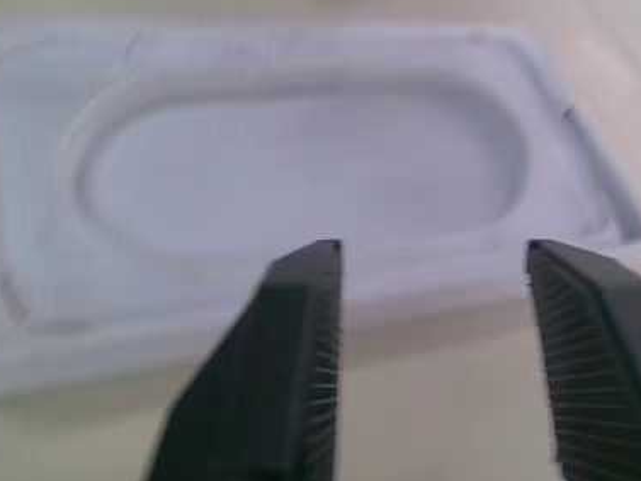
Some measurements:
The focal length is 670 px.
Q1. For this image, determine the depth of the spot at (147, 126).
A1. 196 mm

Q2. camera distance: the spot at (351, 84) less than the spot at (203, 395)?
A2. No

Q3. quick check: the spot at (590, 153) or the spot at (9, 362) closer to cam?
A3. The spot at (9, 362)

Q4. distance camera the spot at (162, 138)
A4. 195 mm

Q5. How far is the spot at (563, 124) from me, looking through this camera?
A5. 243 mm

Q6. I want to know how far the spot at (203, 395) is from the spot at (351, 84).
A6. 176 mm

